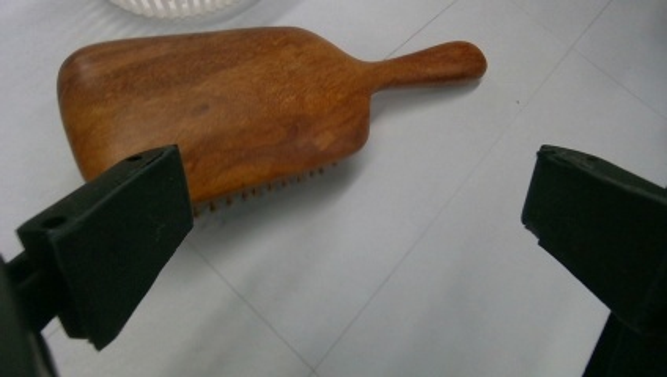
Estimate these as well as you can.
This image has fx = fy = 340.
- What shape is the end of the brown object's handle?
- Rounded
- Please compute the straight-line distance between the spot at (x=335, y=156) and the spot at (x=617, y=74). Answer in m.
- Looks like 0.260 m.
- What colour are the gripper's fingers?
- The gripper's fingers are black.
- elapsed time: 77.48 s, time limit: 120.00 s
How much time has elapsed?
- The elapsed time is 77.48 s.
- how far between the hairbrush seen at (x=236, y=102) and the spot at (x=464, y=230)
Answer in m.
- Somewhere around 0.140 m.
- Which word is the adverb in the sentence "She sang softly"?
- Softly
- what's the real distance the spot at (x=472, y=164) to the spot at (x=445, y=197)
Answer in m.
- 0.031 m
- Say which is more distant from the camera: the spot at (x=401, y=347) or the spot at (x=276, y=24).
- My answer is the spot at (x=276, y=24).
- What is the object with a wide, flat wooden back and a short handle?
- It is a paddle hairbrush lying with its bristles facing down.
